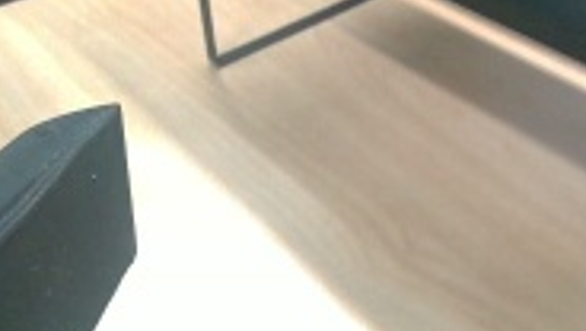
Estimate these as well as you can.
(1) Would you say pixel [501, 294] lies more than 0.2 m from where the camera is?
Solution: Yes.
(2) Would you say pixel [307, 297] lies more than 1 m from where the camera is?
Solution: No.
(3) Would you say pixel [218, 71] lies more than 1 m from where the camera is?
Solution: No.
(4) Would you say pixel [530, 58] lies more than 0.3 m from where the camera is?
Solution: Yes.
(5) Would you say pixel [113, 4] lies more than 1 m from where the camera is?
Solution: No.
(6) Would you say pixel [425, 23] lies more than 0.31 m from where the camera is?
Solution: Yes.
(7) 1 m: is pixel [511, 68] farther than that from the camera?
Solution: No.
